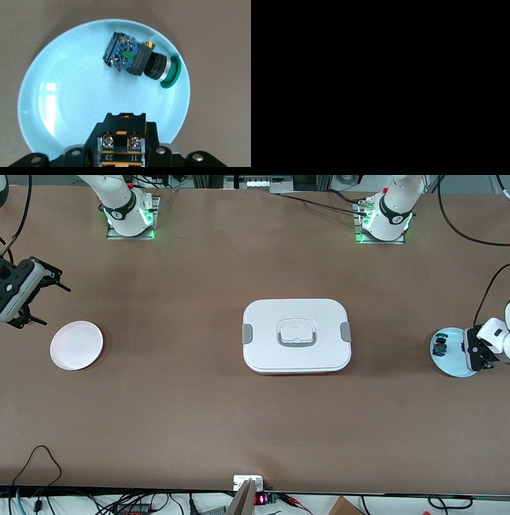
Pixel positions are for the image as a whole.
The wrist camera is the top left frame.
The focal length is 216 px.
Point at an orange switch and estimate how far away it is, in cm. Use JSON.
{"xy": [120, 139], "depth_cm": 11.9}
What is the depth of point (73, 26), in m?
0.221
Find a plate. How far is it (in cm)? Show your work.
Pixel: (70, 89)
Edge pixels: (17, 97), (187, 74)
Size in pixels = √((187 - 17)² + (97 - 74)²) = 172 px
Actual size ≈ 17.6 cm
Distance from the camera = focal length × actual size / size in pixels = 216 × 17.6 / 172 = 22.1 cm
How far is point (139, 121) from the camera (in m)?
0.140
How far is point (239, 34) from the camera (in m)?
0.282
